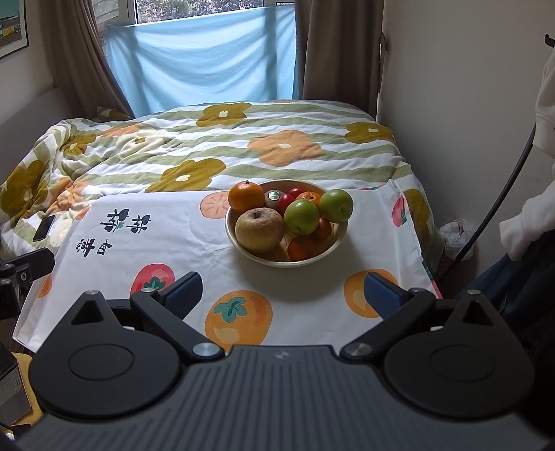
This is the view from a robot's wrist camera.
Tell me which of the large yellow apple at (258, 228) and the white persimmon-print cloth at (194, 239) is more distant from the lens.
I'd go with the white persimmon-print cloth.
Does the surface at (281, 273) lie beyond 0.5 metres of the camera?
no
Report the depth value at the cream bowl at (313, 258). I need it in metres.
Somewhere near 0.356 metres.
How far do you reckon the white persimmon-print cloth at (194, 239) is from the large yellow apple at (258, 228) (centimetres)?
13.7 centimetres
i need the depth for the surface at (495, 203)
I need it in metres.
Maybe 0.449 metres.
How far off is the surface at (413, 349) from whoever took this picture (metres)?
Close to 0.052 metres.
